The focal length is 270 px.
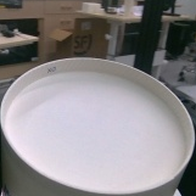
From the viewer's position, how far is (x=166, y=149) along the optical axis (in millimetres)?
82

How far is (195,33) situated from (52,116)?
14.954 feet

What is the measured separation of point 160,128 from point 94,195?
0.116 ft

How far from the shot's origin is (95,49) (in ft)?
9.309

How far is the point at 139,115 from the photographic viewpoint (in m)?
0.092

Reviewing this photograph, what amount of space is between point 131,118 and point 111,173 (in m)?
0.024

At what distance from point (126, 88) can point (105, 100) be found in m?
0.012

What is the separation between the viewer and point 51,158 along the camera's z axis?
71mm

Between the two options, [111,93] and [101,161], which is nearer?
[101,161]

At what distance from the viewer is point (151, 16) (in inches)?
56.85

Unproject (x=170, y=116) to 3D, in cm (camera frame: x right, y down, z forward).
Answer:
(2.4, 0.6, 9.4)

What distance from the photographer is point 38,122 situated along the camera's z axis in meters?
0.082

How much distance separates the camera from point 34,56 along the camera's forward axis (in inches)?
115.53

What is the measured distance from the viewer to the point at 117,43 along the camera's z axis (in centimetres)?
244.0

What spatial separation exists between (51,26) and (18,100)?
2980 mm

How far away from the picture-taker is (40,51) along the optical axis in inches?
115.70

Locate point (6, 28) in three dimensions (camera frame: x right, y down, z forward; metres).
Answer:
(-0.622, -0.473, 1.750)

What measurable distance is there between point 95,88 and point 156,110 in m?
0.023

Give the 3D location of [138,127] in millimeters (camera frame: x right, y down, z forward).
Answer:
(13, 10, 87)
